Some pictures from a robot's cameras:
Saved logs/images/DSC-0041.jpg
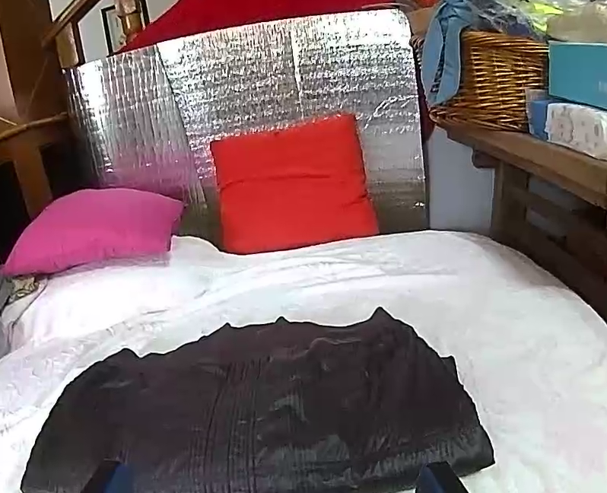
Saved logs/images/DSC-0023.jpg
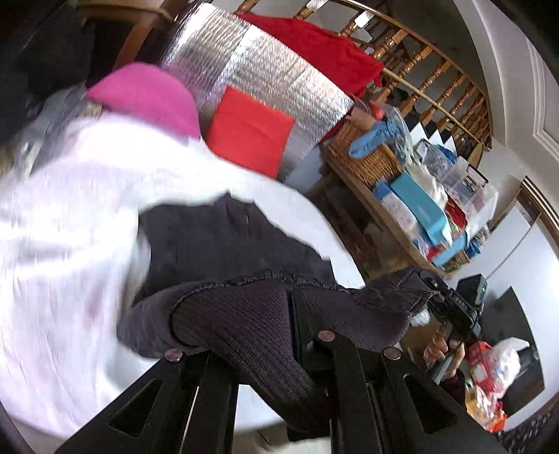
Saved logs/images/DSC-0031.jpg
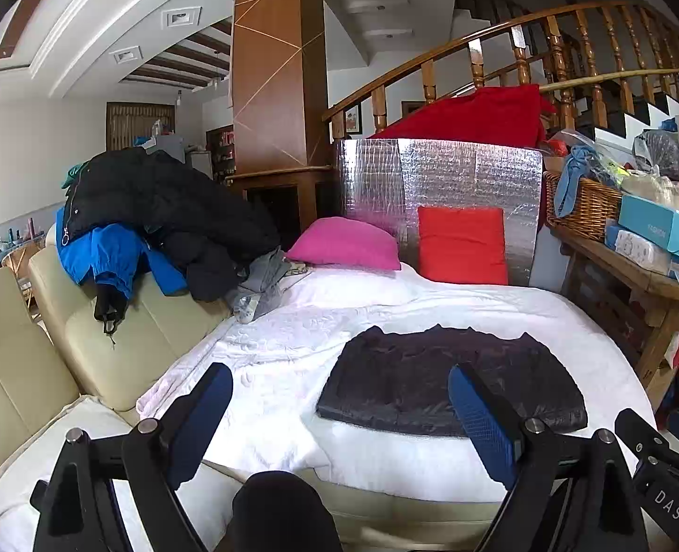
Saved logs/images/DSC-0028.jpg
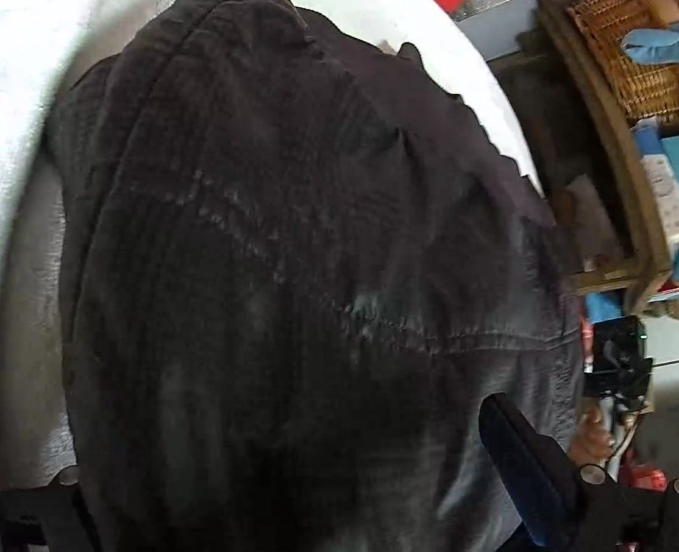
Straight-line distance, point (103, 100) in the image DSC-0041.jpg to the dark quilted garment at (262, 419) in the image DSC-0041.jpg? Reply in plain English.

Just about 112.4 centimeters.

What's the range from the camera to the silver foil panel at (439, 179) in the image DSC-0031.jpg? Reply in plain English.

Depth: 120.7 centimeters.

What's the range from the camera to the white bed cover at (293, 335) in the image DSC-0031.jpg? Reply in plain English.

That's 77.5 centimeters.

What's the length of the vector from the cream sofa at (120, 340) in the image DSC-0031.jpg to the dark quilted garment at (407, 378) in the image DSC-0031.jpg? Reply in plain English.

Estimated: 66.2 centimeters.

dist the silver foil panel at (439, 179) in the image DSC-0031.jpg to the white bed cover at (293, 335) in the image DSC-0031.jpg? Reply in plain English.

The distance is about 93.8 centimeters.

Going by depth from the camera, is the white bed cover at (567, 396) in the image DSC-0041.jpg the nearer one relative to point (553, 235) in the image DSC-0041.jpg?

yes

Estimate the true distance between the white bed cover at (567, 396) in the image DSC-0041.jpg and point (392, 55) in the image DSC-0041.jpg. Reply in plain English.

About 98.9 centimeters, straight-line.

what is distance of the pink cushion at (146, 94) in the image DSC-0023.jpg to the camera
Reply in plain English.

40.9 centimeters, roughly.

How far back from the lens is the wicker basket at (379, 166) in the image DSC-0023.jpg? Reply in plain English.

About 87.1 centimeters from the camera.

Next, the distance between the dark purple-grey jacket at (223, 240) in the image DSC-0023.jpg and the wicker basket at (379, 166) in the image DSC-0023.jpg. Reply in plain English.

I get 79.6 centimeters.

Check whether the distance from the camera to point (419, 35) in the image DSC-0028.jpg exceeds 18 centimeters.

yes

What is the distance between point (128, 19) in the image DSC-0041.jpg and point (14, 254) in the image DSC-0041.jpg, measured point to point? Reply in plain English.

approx 77.2 centimeters

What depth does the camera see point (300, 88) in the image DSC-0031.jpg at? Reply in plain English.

Approximately 103.2 centimeters.

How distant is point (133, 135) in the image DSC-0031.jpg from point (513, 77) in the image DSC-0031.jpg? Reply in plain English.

Estimated: 490.5 centimeters.

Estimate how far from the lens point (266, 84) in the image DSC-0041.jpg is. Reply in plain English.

Close to 124.7 centimeters.

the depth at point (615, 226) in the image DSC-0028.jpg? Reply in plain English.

Maybe 78.2 centimeters.

